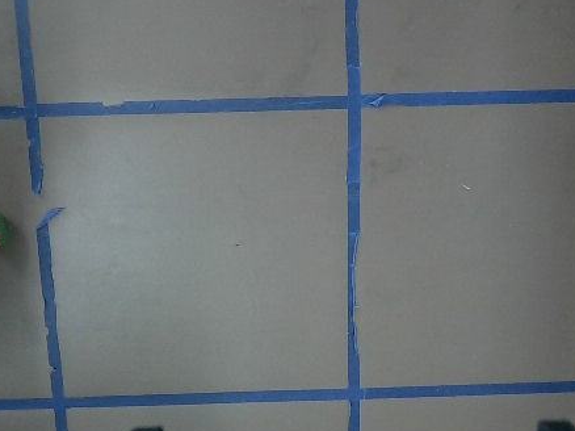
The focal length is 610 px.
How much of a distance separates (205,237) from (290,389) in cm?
14.7

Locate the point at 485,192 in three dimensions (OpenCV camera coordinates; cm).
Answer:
(15.5, -1.8, 47.6)

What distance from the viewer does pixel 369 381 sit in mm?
506

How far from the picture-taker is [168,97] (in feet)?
1.517

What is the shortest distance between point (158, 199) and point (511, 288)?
29.1 cm

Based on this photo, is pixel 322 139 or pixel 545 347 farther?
pixel 545 347

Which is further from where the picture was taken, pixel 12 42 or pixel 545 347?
pixel 545 347

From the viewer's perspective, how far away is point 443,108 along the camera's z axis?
1.520 ft

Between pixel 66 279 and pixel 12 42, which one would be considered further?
pixel 66 279

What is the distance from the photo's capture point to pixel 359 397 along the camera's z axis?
509 millimetres

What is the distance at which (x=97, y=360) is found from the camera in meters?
0.503

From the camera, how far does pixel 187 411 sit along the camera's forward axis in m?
0.512

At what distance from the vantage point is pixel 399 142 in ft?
1.536

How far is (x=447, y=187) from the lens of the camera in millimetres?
475

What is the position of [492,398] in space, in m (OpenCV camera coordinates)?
(0.173, 0.154, 0.510)

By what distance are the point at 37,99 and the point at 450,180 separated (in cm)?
32.1

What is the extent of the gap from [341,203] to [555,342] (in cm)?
21.4

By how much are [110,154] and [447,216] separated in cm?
26.5

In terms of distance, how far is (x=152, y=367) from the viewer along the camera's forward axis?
19.86 inches

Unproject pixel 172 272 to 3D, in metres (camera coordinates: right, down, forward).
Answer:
(-0.091, 0.046, 0.489)

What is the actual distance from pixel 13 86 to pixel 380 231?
299mm
